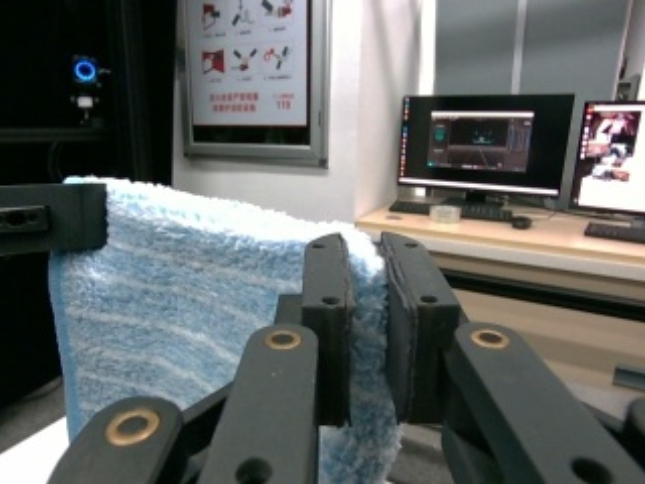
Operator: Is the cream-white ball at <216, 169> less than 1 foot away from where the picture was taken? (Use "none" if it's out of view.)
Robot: none
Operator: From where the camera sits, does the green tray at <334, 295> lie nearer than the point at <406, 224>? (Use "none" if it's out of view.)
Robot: none
Operator: From this vantage point, how far off is the point at <35, 311>? Roughly is fine.
Robot: 5 feet
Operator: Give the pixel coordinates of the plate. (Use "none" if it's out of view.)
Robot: none
